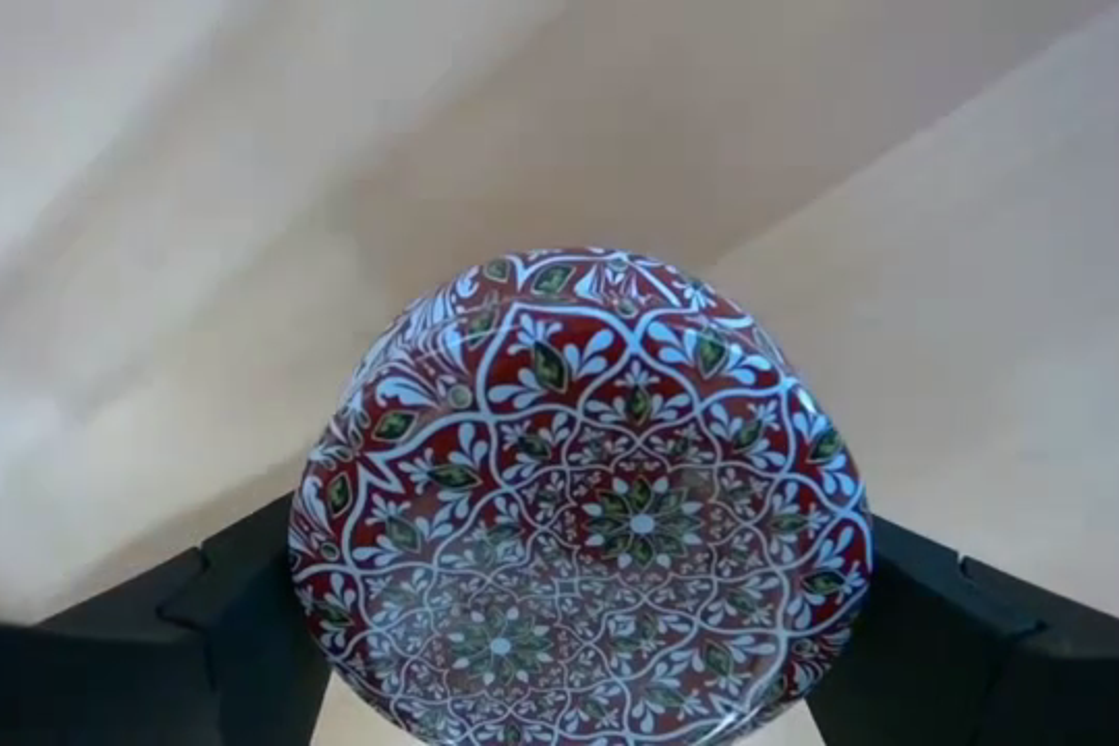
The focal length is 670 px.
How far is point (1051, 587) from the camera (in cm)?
14.3
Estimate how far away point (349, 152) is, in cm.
11.6
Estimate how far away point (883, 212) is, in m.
0.11
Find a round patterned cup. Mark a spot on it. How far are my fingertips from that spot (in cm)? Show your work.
Where the fingertips would meet: pixel (553, 496), depth ≈ 11.0 cm
Round patterned cup: pixel (583, 527), depth ≈ 7.1 cm
Forward = object depth - fingertip depth = 7.1 - 11.0 = -3.9 cm
Right of the fingertips ≈ 0.0 cm
Down from the fingertips ≈ -0.3 cm
Distance = √(forward² + right² + down²) = √((-3.9)² + 0.0² + (-0.3)²) = 3.9 cm
